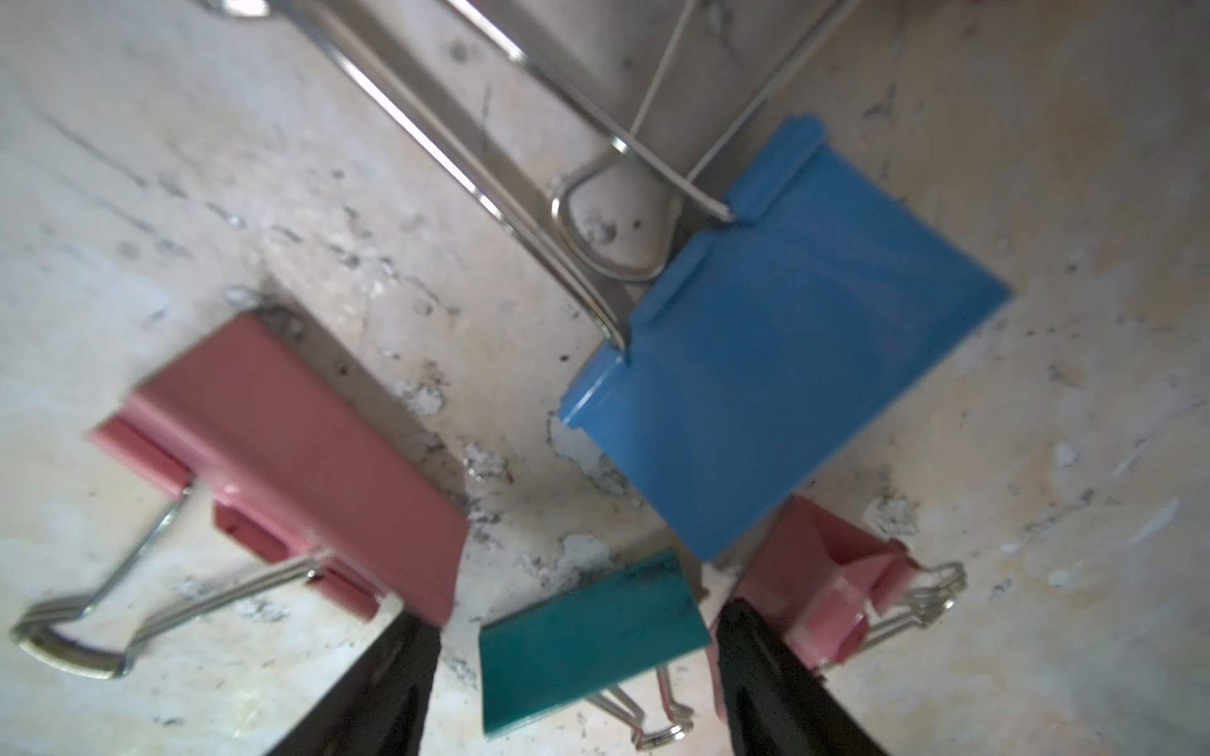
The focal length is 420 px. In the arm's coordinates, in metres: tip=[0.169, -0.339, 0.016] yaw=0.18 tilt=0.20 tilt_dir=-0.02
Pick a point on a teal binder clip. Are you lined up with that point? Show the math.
Teal binder clip: at (561, 652)
Where the gripper would land: (586, 619)
Gap right in the picture ≈ -0.006 m
Gap up in the picture ≈ -0.001 m
Picture right, in the arm's axes = (cos(yaw), sin(yaw)) = (cos(0.18), sin(0.18)) = (0.984, 0.179)
Picture up, in the arm's axes = (-sin(yaw), cos(yaw)) = (-0.179, 0.984)
Move = gap right * picture right + gap up * picture up = -0.006 * (0.984, 0.179) + (-0.001) * (-0.179, 0.984) = (-0.006, -0.002) m
Goal = tip + move = (0.169, -0.339) + (-0.006, -0.002) = (0.163, -0.341) m
Distance to move = sqrt((-0.006)^2 + (-0.002)^2) = 0.006 m
Lined up (within 0.02 m)? 0.006 < 0.02, so yes
